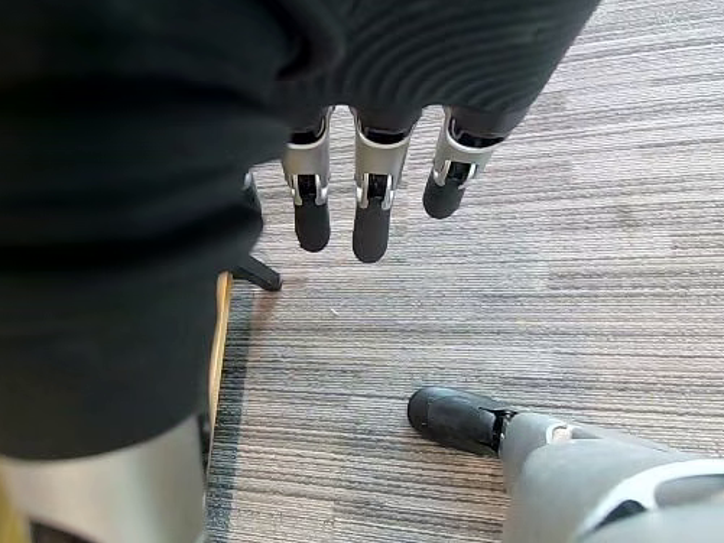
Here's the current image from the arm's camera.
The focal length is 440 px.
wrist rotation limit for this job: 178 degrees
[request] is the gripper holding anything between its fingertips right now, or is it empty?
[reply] it looks empty, with nothing between the fingertips.
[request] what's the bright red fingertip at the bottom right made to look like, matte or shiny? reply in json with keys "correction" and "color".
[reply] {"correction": "the fingertip at the bottom right isn't red", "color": "black"}
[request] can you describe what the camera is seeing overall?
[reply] this is a close view past a dark robotic hand, with several black-tipped fingers pointing into the frame and a bulky grey digit at the lower right. behind them is a streaky carpet-like floor. on the left there's a big dark blurry shape with a bit of tan edging and a black leg-like piece next to it.
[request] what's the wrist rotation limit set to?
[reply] 178 degrees
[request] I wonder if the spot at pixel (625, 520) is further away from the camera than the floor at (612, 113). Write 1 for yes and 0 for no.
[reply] 0
